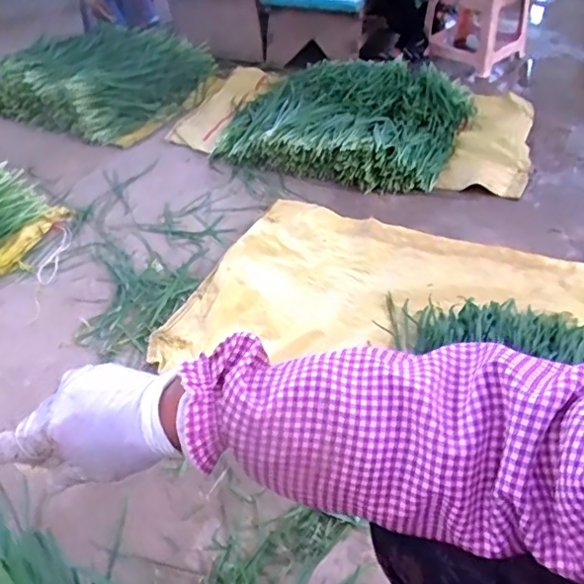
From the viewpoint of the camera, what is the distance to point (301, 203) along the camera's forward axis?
4.350ft

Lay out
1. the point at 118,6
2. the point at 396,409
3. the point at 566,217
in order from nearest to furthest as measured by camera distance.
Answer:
the point at 396,409, the point at 566,217, the point at 118,6

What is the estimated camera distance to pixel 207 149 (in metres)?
1.521

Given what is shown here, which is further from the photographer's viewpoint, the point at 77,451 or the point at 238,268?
the point at 238,268

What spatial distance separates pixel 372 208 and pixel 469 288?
13.33 inches

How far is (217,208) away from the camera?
1.335m

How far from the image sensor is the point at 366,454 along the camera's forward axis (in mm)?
338

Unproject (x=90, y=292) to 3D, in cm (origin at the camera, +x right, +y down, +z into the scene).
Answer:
(-40.6, 0.2, 113.9)

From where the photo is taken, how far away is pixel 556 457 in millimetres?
306

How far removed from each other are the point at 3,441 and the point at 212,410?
14.1 centimetres

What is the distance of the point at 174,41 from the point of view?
5.987 feet

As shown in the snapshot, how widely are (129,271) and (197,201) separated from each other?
0.903 feet

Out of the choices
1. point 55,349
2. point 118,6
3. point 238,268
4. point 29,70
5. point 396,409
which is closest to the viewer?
point 396,409

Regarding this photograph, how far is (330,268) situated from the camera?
1.166 m

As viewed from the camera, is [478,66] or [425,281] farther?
[478,66]

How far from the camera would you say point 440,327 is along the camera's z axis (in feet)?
3.138

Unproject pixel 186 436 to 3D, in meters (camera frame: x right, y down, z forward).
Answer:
(-0.064, 0.087, 0.341)

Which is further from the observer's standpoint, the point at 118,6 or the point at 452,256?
the point at 118,6

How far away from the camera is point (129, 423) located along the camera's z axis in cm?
35.1

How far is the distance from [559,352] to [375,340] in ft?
0.985

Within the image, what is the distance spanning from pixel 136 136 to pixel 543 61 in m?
1.393

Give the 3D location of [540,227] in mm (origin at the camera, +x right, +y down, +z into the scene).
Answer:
(557, -144, 1266)

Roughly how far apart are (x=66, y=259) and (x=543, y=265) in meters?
1.010
